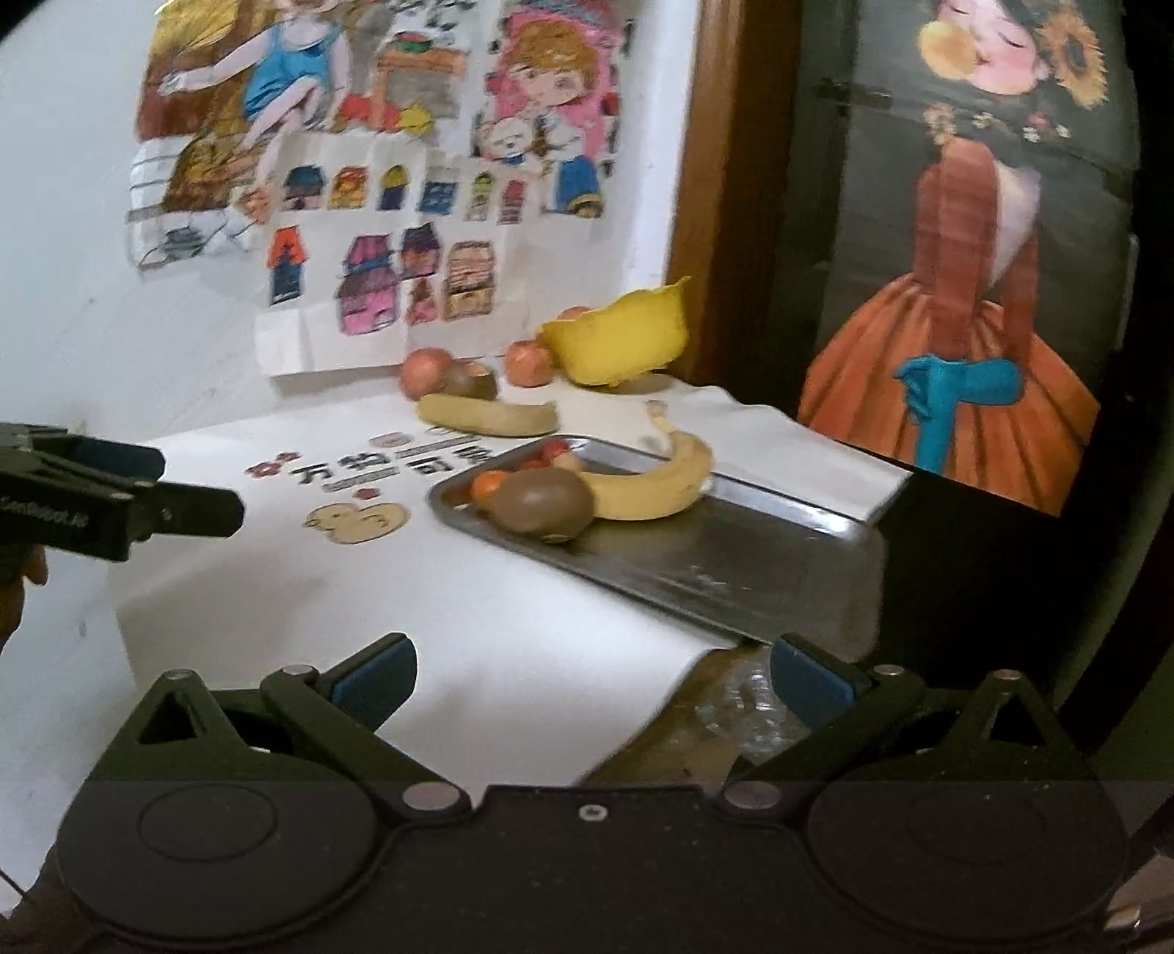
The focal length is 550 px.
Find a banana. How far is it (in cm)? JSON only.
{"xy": [495, 419], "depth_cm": 50.9}
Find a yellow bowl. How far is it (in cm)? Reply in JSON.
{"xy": [609, 346], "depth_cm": 64.2}
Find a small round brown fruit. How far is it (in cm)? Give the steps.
Position in the image: (548, 505)
Edges: (497, 489), (593, 517)
Size in pixels = √((593 - 497)² + (517 - 489)²) = 100 px
Real size ≈ 6.2 cm
Depth = focal length · real size / size in pixels = 550 · 6.2 / 100 = 34.1 cm
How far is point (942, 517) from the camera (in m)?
0.90
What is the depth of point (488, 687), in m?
0.24
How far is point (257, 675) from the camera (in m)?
0.21
